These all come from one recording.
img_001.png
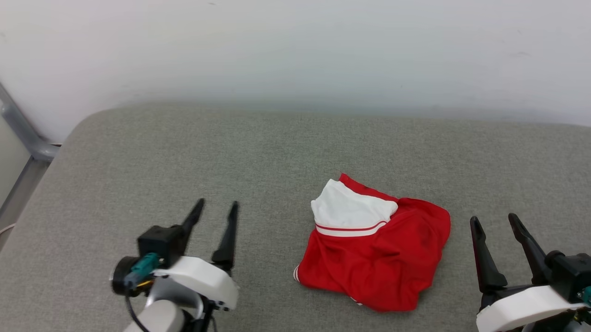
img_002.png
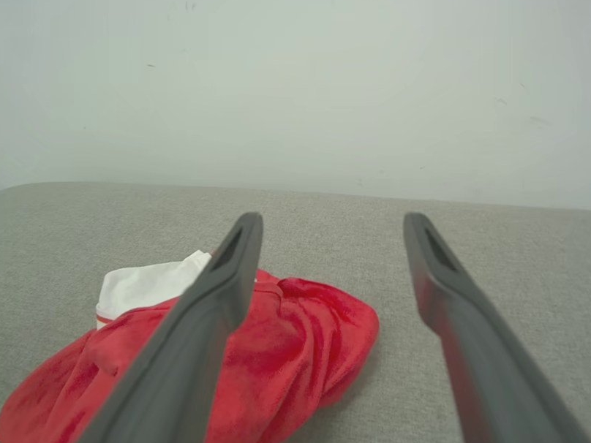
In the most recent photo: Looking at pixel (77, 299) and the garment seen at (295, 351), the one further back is pixel (77, 299).
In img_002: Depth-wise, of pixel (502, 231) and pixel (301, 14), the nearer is pixel (502, 231).
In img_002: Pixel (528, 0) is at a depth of 43.3cm.
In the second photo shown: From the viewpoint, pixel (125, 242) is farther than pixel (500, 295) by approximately 13.4cm.
